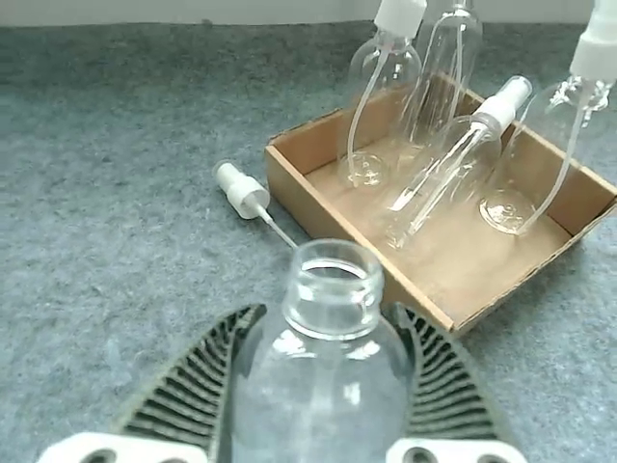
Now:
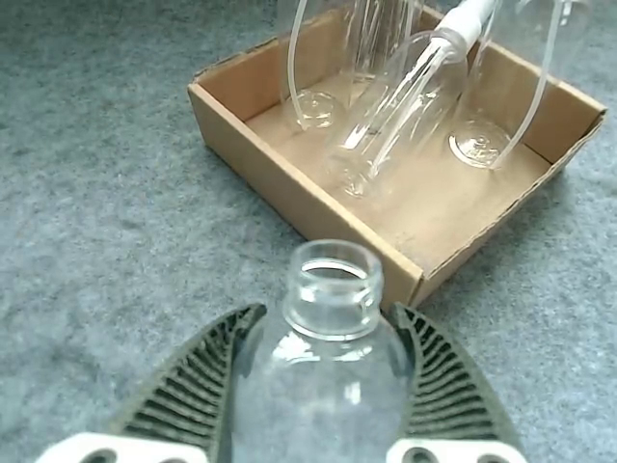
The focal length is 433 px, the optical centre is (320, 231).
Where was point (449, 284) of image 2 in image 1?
[472, 332]
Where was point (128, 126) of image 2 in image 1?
[209, 169]
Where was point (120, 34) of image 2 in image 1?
[206, 88]
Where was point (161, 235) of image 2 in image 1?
[231, 265]
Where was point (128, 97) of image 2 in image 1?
[210, 144]
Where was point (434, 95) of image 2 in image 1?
[471, 166]
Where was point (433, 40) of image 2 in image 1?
[472, 124]
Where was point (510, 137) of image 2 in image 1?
[535, 208]
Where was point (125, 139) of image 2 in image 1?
[206, 180]
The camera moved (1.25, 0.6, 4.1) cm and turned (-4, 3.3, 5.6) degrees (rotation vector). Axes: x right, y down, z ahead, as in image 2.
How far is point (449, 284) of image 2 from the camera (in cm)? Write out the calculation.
In image 1: (472, 332)
Lens distortion: small
Corrected for the turn = (472, 332) rotated by (4, -3.3, -5.6) degrees = (450, 286)
Shift in y = 286 - 284 = 2 px, too small to triangulate
Depth ≈ 21.0 cm
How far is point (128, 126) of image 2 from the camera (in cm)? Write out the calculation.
In image 1: (209, 169)
Lens distortion: small
Corrected for the turn = (209, 169) rotated by (4, -3.3, -5.6) degrees = (173, 149)
Shift in x = 173 - 128 = 45 px
Pixels from centre = 173 - 320 = -147 px
Depth = (focal length * move right - pixels from centre * move ahead) / shift = (433 * 1.25 - (-147) * 4.1) / 45 = (541.25 - (-602.7)) / 45 = 1143.95 / 45 = 25.4 cm
